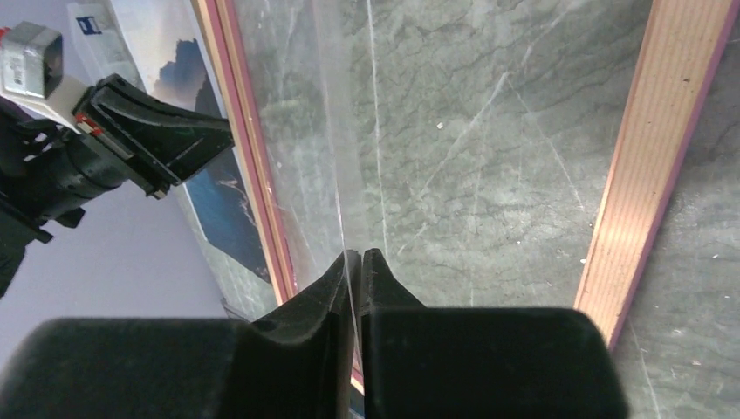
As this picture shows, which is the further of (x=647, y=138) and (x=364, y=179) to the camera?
(x=364, y=179)

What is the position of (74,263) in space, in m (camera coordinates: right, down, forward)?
(-0.546, 0.100, 0.676)

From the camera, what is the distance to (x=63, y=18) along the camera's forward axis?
26.89 inches

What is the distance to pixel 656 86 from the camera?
12.7cm

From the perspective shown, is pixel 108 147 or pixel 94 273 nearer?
pixel 108 147

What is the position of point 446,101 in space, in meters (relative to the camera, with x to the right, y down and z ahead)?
(0.035, -0.054, 0.193)

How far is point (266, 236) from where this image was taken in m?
0.416

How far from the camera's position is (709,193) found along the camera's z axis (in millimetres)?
129

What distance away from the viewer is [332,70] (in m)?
0.248

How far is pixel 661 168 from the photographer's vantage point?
0.445 ft

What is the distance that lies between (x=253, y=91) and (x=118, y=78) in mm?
117

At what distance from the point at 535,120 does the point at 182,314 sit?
82.9cm

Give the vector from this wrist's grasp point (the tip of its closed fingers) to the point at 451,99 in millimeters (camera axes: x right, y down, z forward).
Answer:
(43, -73, 41)

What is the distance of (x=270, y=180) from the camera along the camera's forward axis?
386 mm

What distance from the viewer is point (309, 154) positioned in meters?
0.313

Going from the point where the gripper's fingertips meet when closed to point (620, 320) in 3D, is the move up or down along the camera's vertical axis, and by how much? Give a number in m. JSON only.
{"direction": "down", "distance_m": 0.032}

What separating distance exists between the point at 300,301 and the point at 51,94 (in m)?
0.330

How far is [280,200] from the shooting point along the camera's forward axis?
39.1 centimetres

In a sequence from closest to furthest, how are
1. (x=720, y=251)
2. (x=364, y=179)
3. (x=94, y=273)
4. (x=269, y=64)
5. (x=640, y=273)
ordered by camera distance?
(x=720, y=251) → (x=640, y=273) → (x=364, y=179) → (x=269, y=64) → (x=94, y=273)

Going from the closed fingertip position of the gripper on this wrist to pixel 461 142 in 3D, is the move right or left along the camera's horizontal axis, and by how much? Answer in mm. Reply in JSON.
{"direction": "right", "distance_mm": 49}

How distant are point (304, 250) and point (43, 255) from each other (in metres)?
0.564

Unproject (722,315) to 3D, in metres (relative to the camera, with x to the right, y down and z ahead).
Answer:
(0.130, 0.040, 0.141)

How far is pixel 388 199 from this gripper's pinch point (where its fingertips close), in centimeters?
11.4

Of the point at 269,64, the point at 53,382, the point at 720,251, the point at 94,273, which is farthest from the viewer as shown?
the point at 94,273

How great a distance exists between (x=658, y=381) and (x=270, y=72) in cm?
31.7

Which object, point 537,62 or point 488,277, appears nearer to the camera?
point 537,62

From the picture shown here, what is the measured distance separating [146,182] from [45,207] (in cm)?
9.7
